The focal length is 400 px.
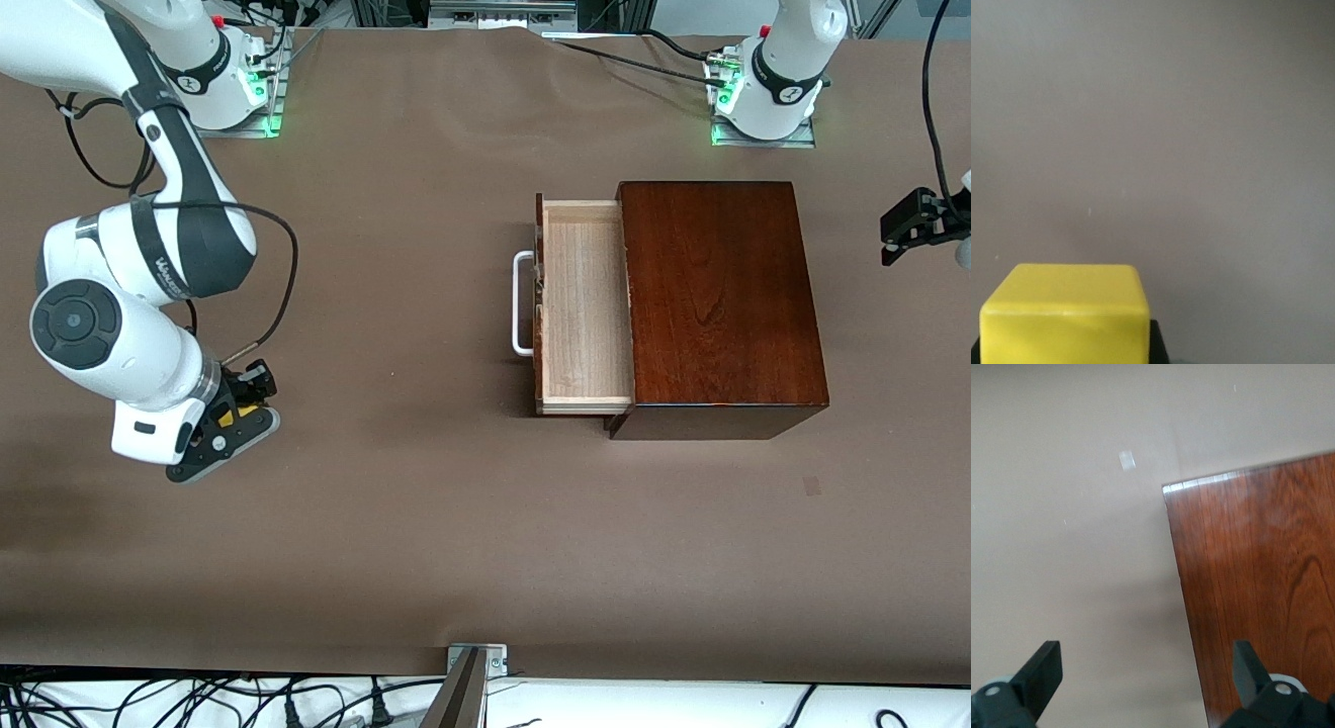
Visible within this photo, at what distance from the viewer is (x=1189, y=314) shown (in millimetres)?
362

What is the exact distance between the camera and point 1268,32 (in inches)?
13.19

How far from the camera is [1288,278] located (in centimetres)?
36.6

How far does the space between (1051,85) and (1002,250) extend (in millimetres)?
150

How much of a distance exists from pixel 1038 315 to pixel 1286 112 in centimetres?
29.0

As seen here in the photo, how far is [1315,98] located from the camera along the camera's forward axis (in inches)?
13.63

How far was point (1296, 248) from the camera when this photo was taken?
1.191 ft

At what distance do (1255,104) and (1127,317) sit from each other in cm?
26.6

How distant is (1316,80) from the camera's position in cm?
34.4

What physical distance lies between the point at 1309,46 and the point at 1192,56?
0.311 ft

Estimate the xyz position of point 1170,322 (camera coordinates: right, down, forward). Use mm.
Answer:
(15, 129, 362)

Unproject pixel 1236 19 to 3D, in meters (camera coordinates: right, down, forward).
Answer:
(0.065, -0.130, 0.331)

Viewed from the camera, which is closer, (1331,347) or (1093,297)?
(1093,297)

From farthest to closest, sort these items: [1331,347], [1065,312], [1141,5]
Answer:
1. [1331,347]
2. [1141,5]
3. [1065,312]

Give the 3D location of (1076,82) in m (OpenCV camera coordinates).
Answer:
(-0.063, -0.082, 0.324)

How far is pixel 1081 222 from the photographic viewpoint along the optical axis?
0.34m

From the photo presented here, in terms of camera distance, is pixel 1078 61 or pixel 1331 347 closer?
pixel 1078 61

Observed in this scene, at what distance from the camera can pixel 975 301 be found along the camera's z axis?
0.34 meters

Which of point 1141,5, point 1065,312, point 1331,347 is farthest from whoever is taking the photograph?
point 1331,347

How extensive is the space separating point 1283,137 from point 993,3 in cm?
26.3

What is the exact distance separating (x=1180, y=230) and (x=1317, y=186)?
0.404 feet

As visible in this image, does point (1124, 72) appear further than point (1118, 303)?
Yes

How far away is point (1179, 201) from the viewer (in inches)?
13.65
